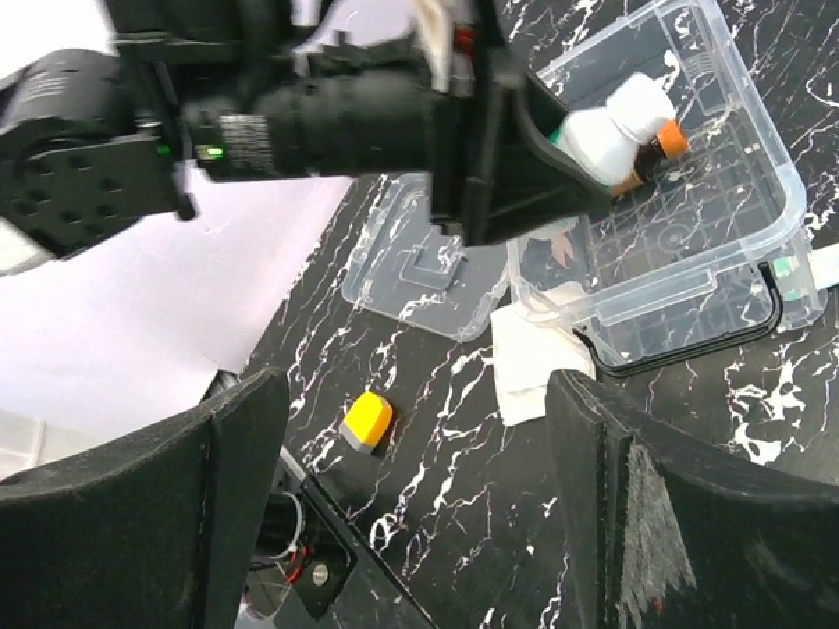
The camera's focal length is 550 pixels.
Relative to the jaws, the side-to-side position of the bottle located at (601,138) is 0.090 m to the right.
The camera's distance to the bottle located at (601,138) comes out to 0.278 m.
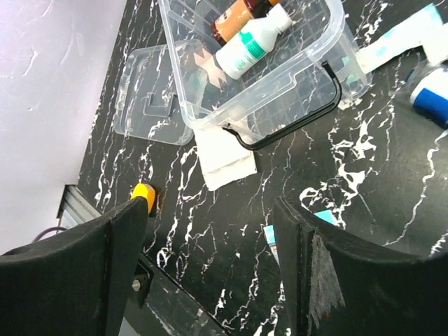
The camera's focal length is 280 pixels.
Relative to the jaws, the side-to-side position of the white bottle is 0.042 m to the right.
The camera's distance to the white bottle comes out to 0.340 m.
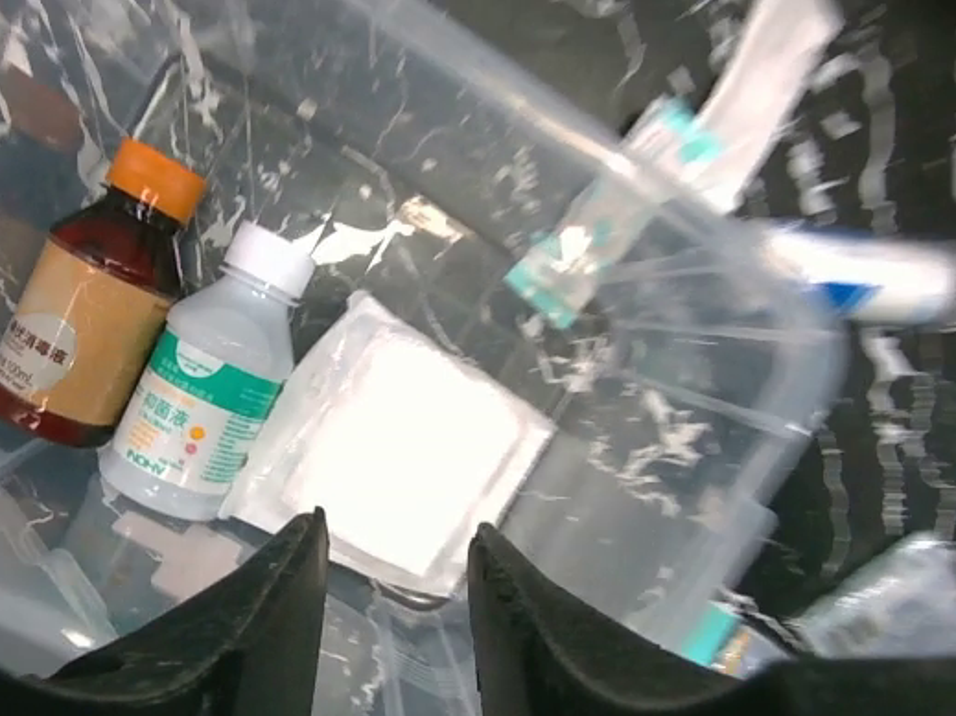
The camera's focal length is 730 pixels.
Relative to the jaws, the side-to-side position of the white bottle located at (221,363) is 0.057 m to the left.
The camera's distance to the brown bottle located at (61,374) comes out to 0.228 m.
